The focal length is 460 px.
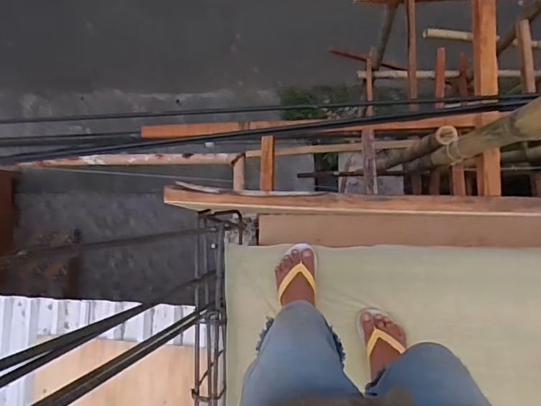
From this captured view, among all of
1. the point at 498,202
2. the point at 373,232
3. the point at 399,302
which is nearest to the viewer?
the point at 498,202

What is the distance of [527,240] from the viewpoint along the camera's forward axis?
1.481m

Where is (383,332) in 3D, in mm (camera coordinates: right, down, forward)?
(300, 344, 1220)

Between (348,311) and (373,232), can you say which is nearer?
(348,311)

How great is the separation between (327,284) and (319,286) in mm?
23

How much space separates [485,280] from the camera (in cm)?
117.8

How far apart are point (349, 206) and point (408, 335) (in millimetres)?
396

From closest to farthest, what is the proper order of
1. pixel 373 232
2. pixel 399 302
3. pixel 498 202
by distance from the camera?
pixel 498 202 < pixel 399 302 < pixel 373 232

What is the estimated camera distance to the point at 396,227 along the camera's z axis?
157.5 centimetres

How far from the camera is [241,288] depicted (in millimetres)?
1301

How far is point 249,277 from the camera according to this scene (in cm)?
129.7

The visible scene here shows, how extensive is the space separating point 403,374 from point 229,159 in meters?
2.049

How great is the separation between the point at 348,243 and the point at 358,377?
1.687 ft

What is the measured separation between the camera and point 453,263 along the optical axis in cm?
117.3

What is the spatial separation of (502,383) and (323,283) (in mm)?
517

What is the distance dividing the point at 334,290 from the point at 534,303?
508 millimetres

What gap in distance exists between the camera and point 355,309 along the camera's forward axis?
1.249 meters

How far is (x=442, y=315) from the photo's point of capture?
1.196m

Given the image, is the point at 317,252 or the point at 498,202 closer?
the point at 498,202

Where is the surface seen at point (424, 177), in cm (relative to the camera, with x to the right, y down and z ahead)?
(86.3, -14.3, 257.5)

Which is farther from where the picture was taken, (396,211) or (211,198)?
(211,198)

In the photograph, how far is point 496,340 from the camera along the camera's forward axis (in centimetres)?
119.0

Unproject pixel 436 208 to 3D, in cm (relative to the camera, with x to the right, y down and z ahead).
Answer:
(39.4, 1.3, 109.4)
